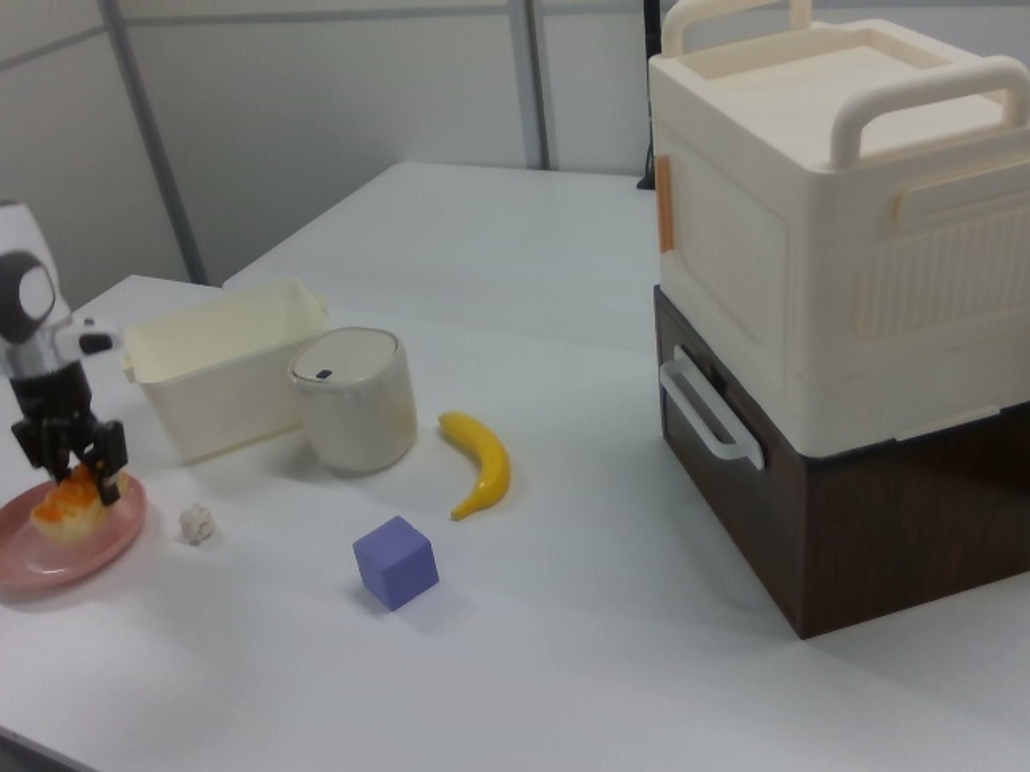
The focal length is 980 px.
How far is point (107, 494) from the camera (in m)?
1.12
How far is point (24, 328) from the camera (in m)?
0.94
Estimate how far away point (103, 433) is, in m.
1.07
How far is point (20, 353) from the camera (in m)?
1.02
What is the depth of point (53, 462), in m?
1.12
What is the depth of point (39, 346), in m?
1.03
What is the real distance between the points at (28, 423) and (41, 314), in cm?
21.5
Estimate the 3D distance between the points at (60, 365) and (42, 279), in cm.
12.0
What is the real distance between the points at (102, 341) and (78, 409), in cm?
8.2
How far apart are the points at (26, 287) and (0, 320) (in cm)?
4.4
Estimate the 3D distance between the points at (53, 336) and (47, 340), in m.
0.008
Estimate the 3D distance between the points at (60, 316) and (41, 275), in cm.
7.7
